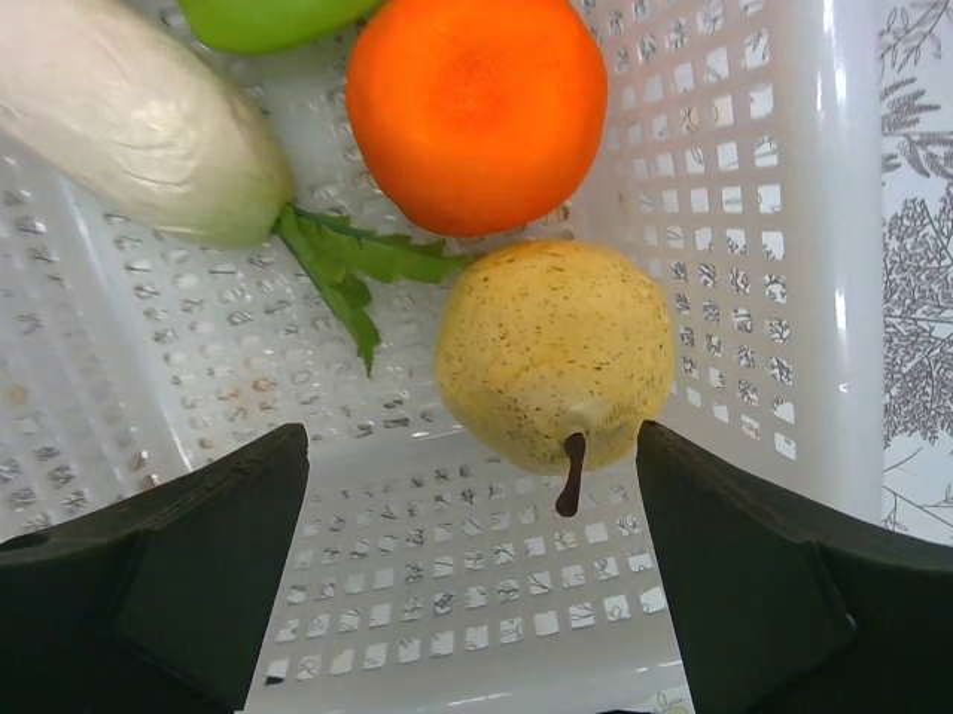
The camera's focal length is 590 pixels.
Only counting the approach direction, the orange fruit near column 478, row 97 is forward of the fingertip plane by 67 mm.
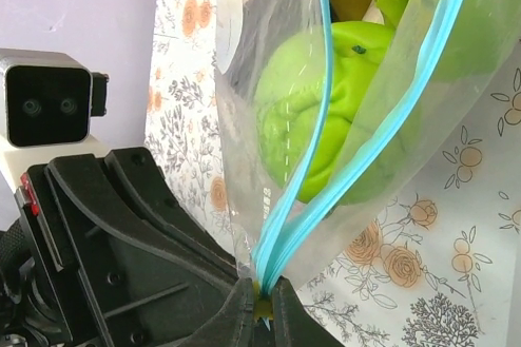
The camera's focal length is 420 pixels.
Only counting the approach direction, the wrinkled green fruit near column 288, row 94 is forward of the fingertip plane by 61 mm.
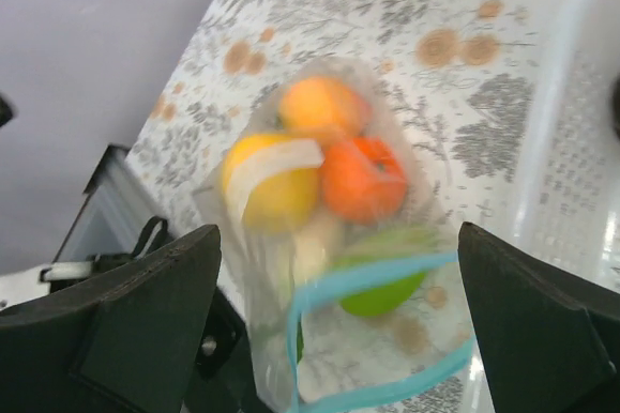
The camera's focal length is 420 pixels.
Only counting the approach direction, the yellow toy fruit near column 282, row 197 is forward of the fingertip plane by 113 mm.
